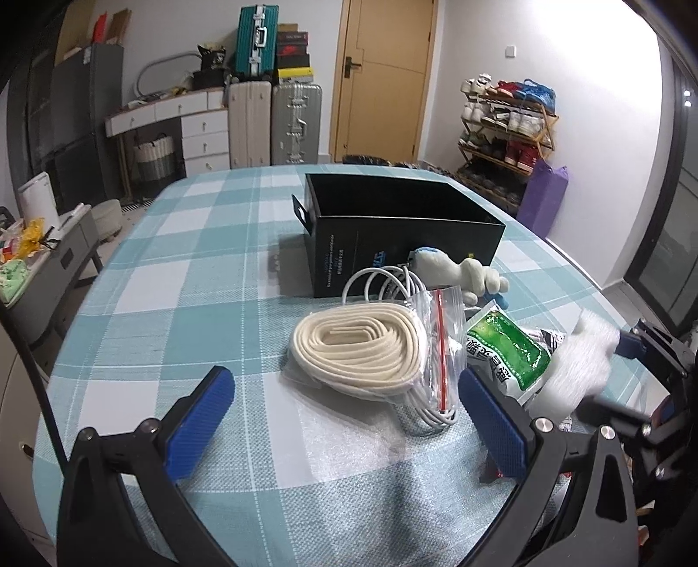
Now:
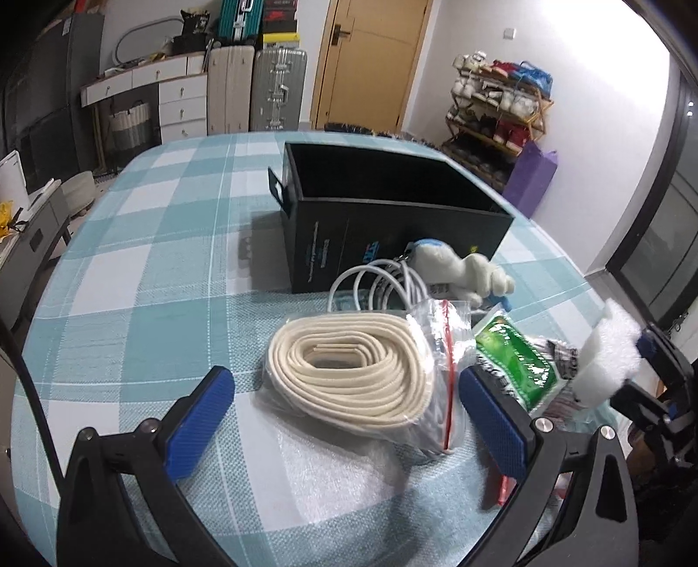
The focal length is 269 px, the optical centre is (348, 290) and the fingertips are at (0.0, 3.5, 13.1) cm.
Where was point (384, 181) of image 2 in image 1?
[393, 204]
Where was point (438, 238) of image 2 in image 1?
[435, 246]
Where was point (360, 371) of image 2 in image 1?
[366, 344]
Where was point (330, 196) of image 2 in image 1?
[343, 214]
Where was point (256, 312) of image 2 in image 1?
[283, 312]
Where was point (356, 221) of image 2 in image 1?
[365, 234]
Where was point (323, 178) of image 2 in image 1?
[338, 200]
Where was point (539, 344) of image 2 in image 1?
[534, 334]
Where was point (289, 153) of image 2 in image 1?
[309, 182]
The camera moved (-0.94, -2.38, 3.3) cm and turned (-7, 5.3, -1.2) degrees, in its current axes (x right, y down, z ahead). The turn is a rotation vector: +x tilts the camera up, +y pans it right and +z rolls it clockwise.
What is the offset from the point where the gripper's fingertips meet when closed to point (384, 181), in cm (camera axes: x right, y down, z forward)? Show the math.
Same point in image 1: (393, 204)
Lens distortion: small
With the camera's turn undone = (393, 204) rotated by (7, -5.3, 1.2) degrees = (371, 168)
Disparity in x = 371 - 384 = -13 px
Pixels from centre = 371 - 348 = 23 px
Depth = (focal length · move right - pixels from centre · move ahead) / disparity = (269 · (-0.94) - 23 · 3.3) / (-13) = (-252.86 - 75.9) / (-13) = -328.76 / (-13) = 25.3 cm
Right of the camera ≈ 3.7 cm
Down from the camera ≈ -11.0 cm
From the fingertips = (right, down, depth) - fingertips = (3.7, -11.0, 25.3) - (0.0, 3.5, 13.1) = (3.7, -14.5, 12.2) cm
Between the fingers? no
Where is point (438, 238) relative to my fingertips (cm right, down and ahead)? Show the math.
Same point in image 1: (435, 246)
Lens distortion: small
With the camera's turn undone = (435, 246) rotated by (7, -5.3, 1.2) degrees = (411, 215)
Disparity in x = 411 - 438 = -27 px
Pixels from centre = 411 - 348 = 63 px
Depth = (focal length · move right - pixels from centre · move ahead) / disparity = (269 · (-0.94) - 63 · 3.3) / (-27) = (-252.86 - 207.9) / (-27) = -460.76 / (-27) = 17.1 cm
Right of the camera ≈ 6.1 cm
Down from the camera ≈ -3.5 cm
From the fingertips = (right, down, depth) - fingertips = (6.1, -3.5, 17.1) - (0.0, 3.5, 13.1) = (6.1, -7.0, 4.0) cm
Between the fingers? no
